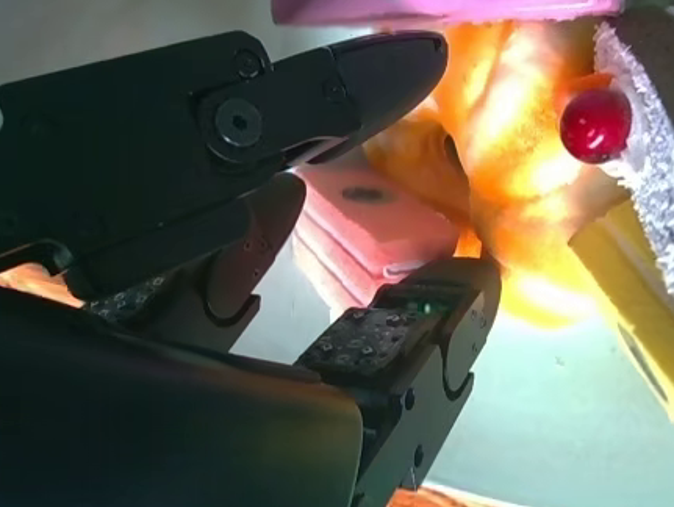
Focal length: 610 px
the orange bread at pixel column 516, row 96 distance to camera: 14cm
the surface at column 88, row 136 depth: 7cm
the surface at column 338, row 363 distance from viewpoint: 10cm
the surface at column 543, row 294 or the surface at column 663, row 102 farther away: The surface at column 543, row 294
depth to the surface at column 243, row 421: 6cm
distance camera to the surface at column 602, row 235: 13cm
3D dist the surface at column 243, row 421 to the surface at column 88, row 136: 4cm
